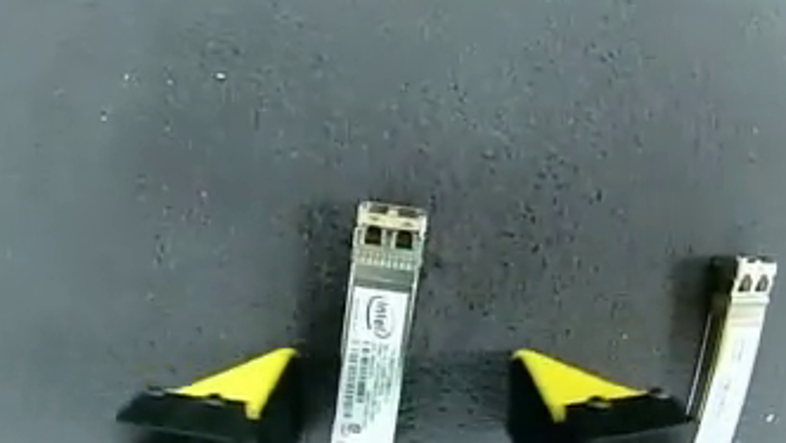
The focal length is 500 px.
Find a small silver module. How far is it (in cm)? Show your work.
Pixel: (370, 358)
Edges: (343, 325), (409, 334)
Size in pixels = √((409 - 343)² + (334 - 325)²) = 67 px
Actual size ≈ 1.3 cm
Distance from the camera = focal length × actual size / size in pixels = 500 × 1.3 / 67 = 9.7 cm
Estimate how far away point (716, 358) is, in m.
0.100
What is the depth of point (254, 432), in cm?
7.4
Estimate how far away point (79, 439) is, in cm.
10.0
